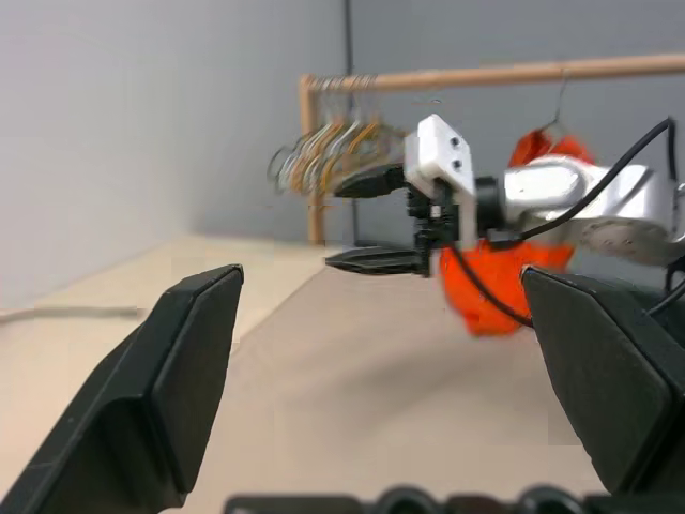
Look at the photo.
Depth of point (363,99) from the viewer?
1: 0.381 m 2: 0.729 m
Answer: 2
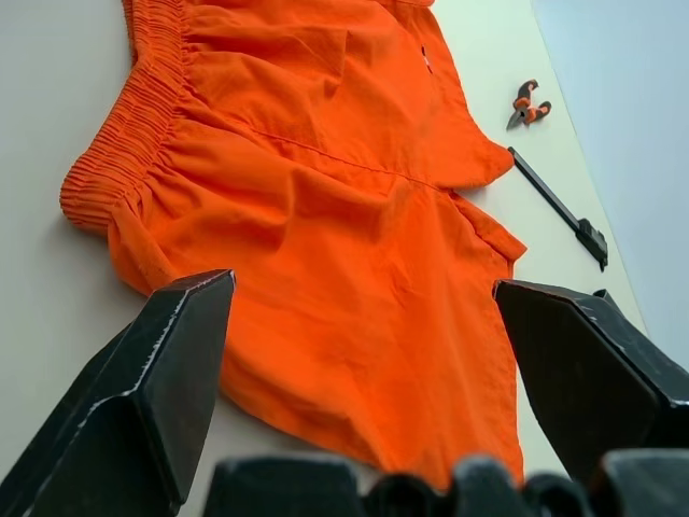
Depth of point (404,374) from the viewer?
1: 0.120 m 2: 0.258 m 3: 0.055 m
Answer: 2
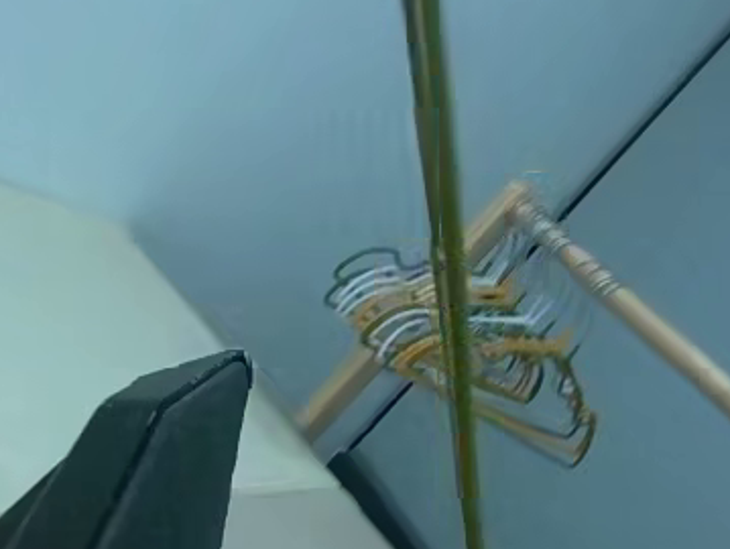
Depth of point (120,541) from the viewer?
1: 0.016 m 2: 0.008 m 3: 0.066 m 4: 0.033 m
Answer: 3
